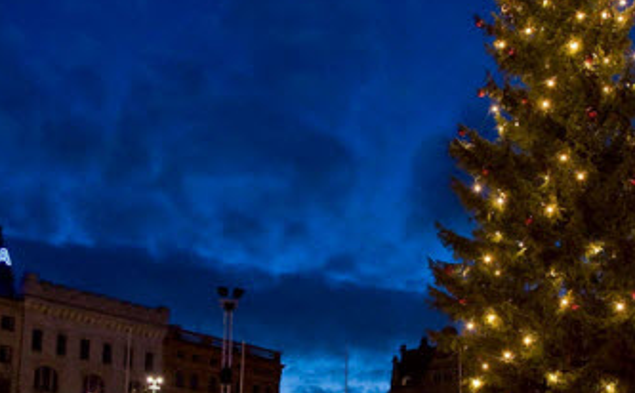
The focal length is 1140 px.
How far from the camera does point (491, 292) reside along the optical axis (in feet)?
80.6

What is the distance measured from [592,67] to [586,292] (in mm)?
4958

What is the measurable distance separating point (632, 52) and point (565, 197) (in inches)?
169

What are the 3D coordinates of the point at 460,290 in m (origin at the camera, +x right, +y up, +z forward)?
(3.16, -2.08, 25.08)

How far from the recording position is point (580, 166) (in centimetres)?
2459

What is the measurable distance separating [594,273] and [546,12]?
5903mm

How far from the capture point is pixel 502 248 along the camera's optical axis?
24.8 m

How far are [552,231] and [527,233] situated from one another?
0.53 m

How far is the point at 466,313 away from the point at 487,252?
4.66 feet

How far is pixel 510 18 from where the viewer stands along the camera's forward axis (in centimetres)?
2624

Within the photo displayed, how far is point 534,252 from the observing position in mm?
24484

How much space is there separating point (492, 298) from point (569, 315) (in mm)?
1659

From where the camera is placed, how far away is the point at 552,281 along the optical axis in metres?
24.2

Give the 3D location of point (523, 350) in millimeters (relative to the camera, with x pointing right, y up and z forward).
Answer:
(4348, -3240, 23943)

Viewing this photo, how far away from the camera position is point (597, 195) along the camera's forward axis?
24.5m

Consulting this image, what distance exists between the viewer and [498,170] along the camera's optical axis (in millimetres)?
25463

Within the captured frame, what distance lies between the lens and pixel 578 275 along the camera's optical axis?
2417 cm

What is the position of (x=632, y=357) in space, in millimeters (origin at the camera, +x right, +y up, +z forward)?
(6559, -3358, 23630)
